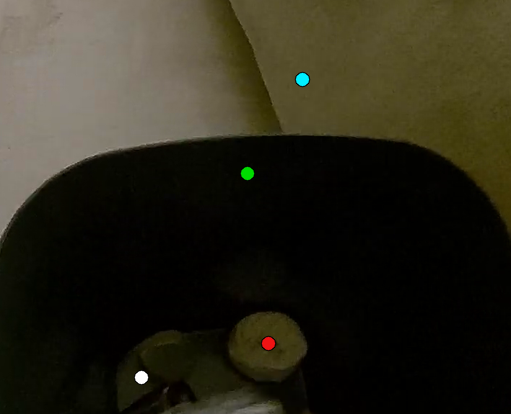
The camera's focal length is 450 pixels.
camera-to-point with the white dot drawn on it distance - 0.361 m
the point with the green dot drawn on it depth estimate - 0.193 m
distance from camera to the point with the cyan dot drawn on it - 0.362 m
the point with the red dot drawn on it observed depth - 0.371 m
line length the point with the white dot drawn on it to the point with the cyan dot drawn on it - 0.294 m
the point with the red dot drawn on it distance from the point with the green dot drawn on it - 0.223 m
